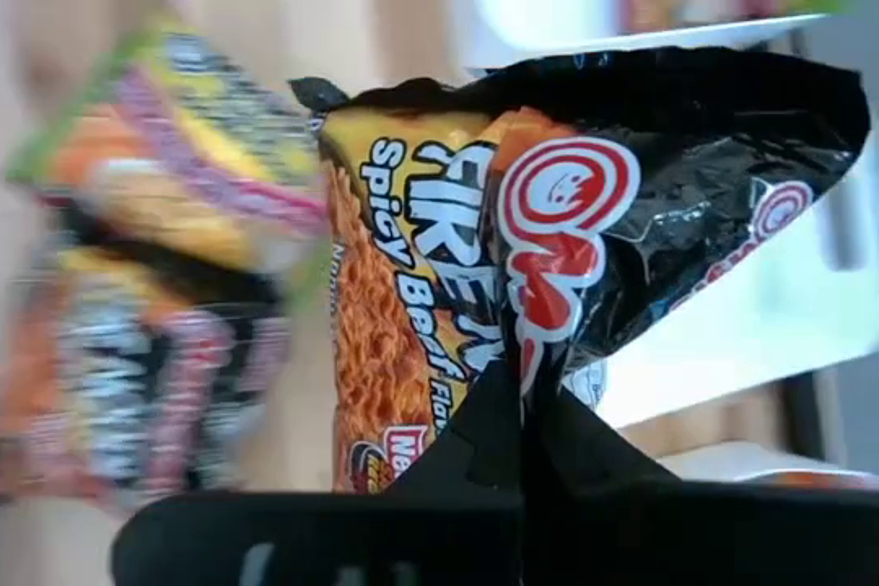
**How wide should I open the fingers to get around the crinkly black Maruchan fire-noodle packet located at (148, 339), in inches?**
4.2 inches

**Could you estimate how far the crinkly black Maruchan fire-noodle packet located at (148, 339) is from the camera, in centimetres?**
22.6 centimetres

